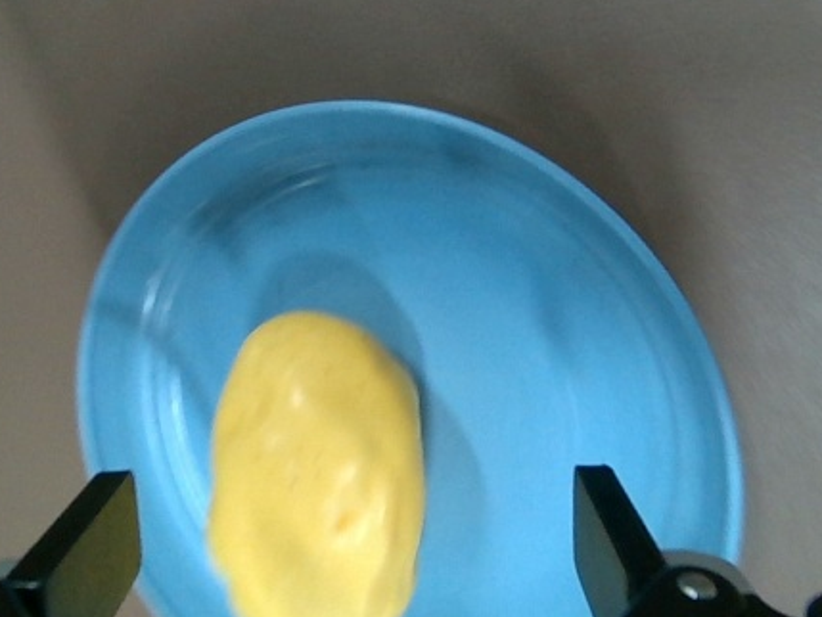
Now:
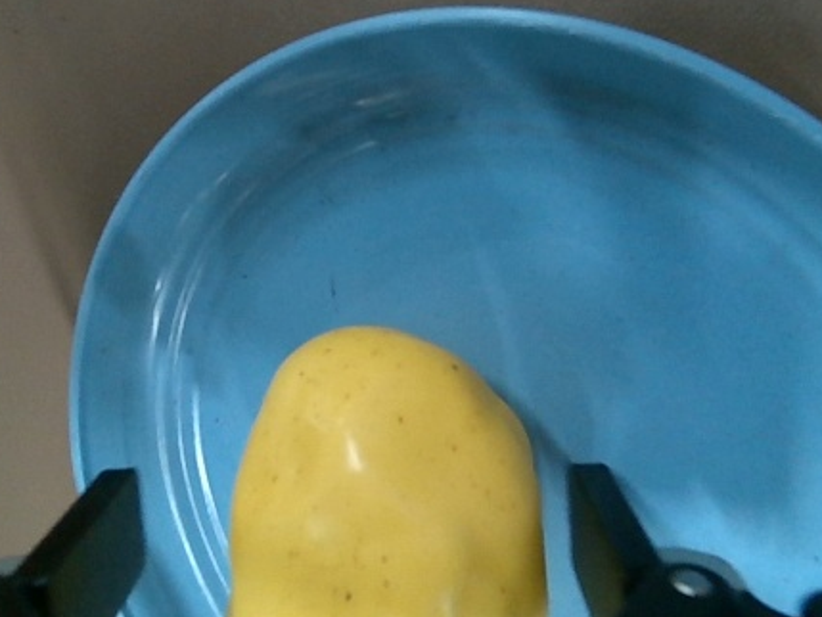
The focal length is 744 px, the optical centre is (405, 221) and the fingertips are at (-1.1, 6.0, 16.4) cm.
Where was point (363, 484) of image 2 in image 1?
[302, 412]
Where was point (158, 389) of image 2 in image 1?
[147, 365]
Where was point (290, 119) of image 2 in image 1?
[251, 166]
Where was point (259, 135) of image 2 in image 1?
[228, 177]
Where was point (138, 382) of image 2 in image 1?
[132, 361]
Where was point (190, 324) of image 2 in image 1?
[173, 313]
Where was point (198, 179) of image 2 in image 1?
[185, 206]
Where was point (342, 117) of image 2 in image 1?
[289, 165]
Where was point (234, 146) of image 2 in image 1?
[213, 182]
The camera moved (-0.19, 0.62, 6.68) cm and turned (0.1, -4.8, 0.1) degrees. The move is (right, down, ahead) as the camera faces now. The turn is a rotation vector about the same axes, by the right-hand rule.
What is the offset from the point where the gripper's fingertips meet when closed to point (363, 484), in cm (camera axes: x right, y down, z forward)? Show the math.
Match in image 1: (302, 412)
Lens distortion: small
Without the rotation = (302, 412) rotated by (-0.1, 4.8, -0.1) degrees = (365, 412)
Disparity in y = 412 − 484 = -72 px
Pixels from centre = 412 − 221 = 191 px
Depth = (focal length × move down − pixels from centre × move ahead) / disparity = (744 × 0.62 − 191 × 6.68) / (-72) = (461.28 − 1275.88) / (-72) = -814.6 / (-72) = 11.3 cm
Right of the camera = (x − centre x) × depth / focal length = (363 − 405) × 11.3 / 744 = -0.6 cm
Down from the camera = (y − centre y) × depth / focal length = (484 − 221) × 11.3 / 744 = 4.0 cm
Offset = (right, down, depth) − fingertips = (-0.6, 4.0, 11.3) − (-1.1, 6.0, 16.4) = (0.5, -2.0, -5.1) cm
Would the fingertips close on that exact spot? no
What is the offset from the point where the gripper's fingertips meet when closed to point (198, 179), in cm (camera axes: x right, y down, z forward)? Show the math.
Match in image 1: (185, 206)
Lens distortion: small
Without the rotation = (185, 206) rotated by (-0.1, 4.8, -0.1) degrees = (251, 208)
Disparity in x = 251 − 198 = 53 px
Pixels from centre = 251 − 405 = -154 px
Depth = (focal length × move right − pixels from centre × move ahead) / disparity = (744 × (-0.19) − (-154) × 6.68) / 53 = (-141.36 − (-1028.72)) / 53 = 887.36 / 53 = 16.7 cm
Right of the camera = (x − centre x) × depth / focal length = (198 − 405) × 16.7 / 744 = -4.6 cm
Down from the camera = (y − centre y) × depth / focal length = (179 − 221) × 16.7 / 744 = -0.9 cm
Offset = (right, down, depth) − fingertips = (-4.6, -0.9, 16.7) − (-1.1, 6.0, 16.4) = (-3.5, -6.9, 0.3) cm
Would the fingertips close on that exact spot? no
